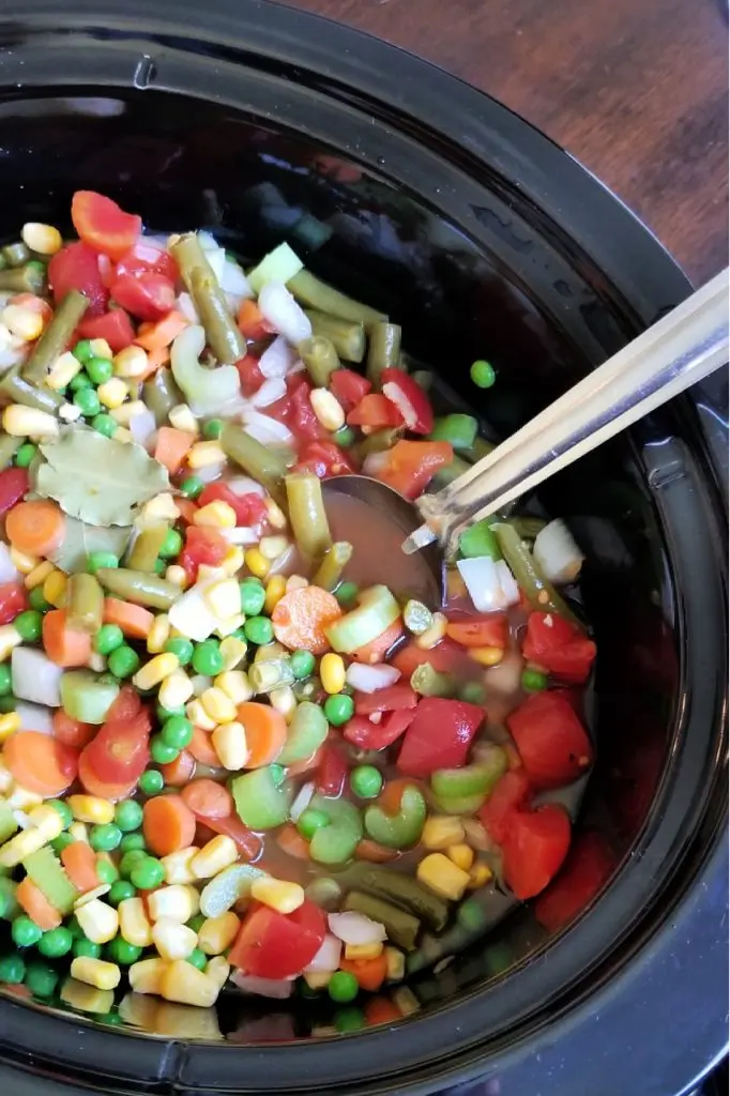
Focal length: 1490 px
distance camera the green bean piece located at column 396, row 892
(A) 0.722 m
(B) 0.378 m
(B)
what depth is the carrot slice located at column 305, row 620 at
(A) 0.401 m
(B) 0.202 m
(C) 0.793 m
(A)
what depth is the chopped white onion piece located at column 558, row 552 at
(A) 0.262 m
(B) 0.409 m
(B)
